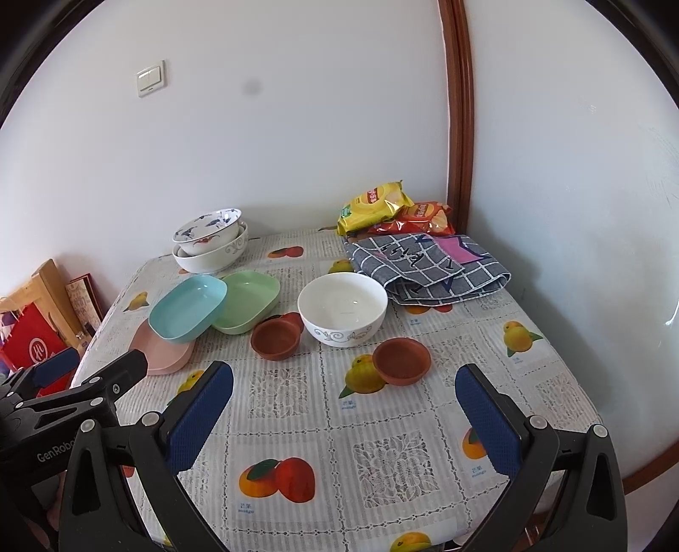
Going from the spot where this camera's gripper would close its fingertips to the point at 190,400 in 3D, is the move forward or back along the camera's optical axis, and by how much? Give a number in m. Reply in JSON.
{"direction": "back", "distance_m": 0.054}

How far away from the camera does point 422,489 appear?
7.91 inches

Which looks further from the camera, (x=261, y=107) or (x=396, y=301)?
(x=261, y=107)

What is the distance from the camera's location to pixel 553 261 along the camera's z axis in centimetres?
41.9

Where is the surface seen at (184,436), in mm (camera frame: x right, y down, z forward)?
(-53, 48, 64)

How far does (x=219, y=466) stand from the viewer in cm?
22.4

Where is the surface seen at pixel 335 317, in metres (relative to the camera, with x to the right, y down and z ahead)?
(-0.015, 0.042, 0.399)

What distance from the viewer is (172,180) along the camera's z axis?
22.10 inches

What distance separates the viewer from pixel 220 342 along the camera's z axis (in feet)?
1.258

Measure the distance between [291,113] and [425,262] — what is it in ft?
1.602

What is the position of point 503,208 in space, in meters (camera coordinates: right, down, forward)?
(0.399, -0.205, 0.549)

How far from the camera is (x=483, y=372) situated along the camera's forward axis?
30.6 centimetres

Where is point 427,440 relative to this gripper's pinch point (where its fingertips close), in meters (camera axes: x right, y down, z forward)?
(0.090, 0.130, 0.117)

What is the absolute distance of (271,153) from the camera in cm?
58.9

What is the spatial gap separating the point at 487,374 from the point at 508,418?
0.924ft

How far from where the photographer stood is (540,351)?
1.029 feet

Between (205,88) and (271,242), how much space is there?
1.544 feet

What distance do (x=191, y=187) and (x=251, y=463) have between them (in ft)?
2.195

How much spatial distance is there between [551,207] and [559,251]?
0.297 ft

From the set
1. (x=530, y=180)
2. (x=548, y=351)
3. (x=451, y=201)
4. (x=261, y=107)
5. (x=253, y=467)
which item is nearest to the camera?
(x=253, y=467)

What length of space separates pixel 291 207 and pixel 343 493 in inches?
25.76

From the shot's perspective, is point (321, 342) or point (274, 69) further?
point (274, 69)

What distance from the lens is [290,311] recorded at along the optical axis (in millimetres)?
437

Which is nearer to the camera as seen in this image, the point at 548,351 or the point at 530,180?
the point at 548,351

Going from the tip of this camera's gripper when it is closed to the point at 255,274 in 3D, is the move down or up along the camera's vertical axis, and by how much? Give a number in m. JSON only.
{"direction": "up", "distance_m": 0.065}

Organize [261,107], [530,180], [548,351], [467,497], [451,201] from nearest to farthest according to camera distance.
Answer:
[467,497]
[548,351]
[530,180]
[261,107]
[451,201]

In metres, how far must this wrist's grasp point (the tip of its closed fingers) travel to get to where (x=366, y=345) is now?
0.245
